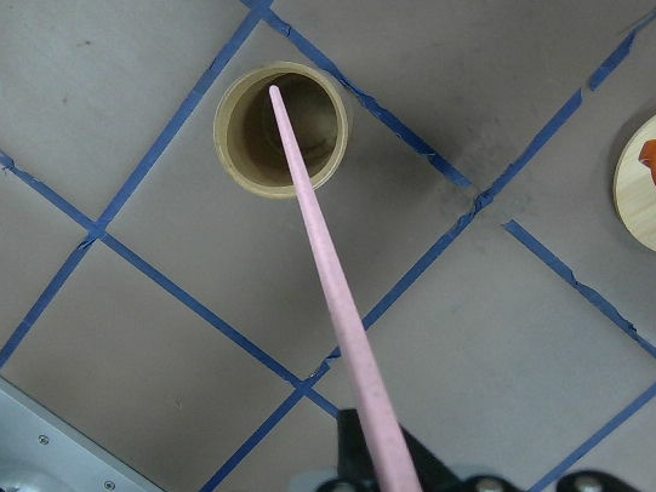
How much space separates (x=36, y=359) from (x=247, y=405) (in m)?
0.209

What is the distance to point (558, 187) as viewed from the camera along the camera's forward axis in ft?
1.506

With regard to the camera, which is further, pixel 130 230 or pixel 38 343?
pixel 38 343

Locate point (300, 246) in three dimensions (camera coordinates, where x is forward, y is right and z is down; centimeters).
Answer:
(49.2, -2.4, 0.0)

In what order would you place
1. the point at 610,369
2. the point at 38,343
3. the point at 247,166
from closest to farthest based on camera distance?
the point at 247,166 < the point at 610,369 < the point at 38,343

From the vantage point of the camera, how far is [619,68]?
429mm

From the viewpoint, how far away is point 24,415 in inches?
21.84

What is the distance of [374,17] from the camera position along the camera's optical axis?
1.419 ft

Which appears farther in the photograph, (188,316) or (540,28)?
(188,316)

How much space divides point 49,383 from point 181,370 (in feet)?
0.443

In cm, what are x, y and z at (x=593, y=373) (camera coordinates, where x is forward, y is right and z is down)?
(50.5, 24.0, 11.6)

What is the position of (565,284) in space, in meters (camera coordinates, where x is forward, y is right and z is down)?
(0.483, 0.206, 0.033)

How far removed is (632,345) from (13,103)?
0.576 m

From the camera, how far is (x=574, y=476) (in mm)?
114

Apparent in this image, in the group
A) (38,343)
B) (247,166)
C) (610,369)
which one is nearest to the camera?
(247,166)

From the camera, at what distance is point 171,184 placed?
48.5 centimetres

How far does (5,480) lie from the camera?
1.851 feet

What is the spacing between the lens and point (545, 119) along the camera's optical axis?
1.458 ft

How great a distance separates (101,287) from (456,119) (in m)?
0.349

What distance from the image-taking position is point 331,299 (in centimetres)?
16.3

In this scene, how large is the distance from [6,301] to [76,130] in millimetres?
182

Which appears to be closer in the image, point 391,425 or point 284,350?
point 391,425

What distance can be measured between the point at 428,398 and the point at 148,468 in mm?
292
